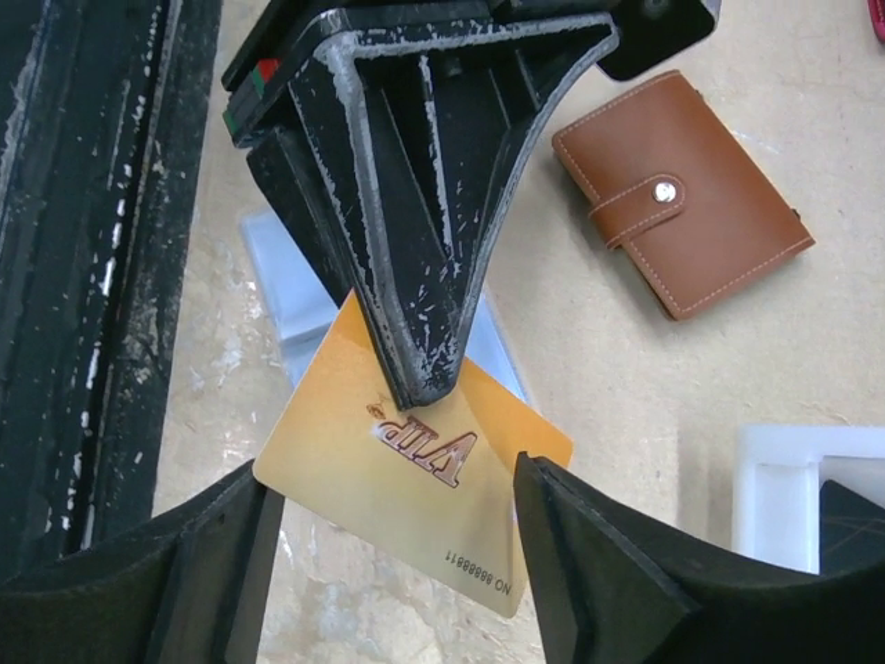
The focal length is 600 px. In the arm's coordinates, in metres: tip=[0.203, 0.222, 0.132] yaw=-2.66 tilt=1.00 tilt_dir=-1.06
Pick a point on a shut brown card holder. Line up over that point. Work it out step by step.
Shut brown card holder: pixel (683, 206)
Spot straight below the gripper: (400, 446)
Offset right in the picture ≈ 0.119 m
Offset up in the picture ≈ 0.104 m
Picture right, in the arm's axes = (cos(yaw), sin(yaw)) = (cos(-2.66), sin(-2.66)) = (-0.886, -0.463)
Picture up, in the arm's axes = (-sin(yaw), cos(yaw)) = (0.463, -0.886)
Move = offset right * picture right + offset up * picture up = 0.119 * (-0.886, -0.463) + 0.104 * (0.463, -0.886) = (-0.057, -0.147) m
Target = tip + move = (0.203, 0.222) + (-0.057, -0.147) = (0.146, 0.075) m
Length of the move = sqrt((-0.057)^2 + (-0.147)^2) = 0.158 m
Lined up to begin with (within 0.02 m)? 0.158 >= 0.02, so no
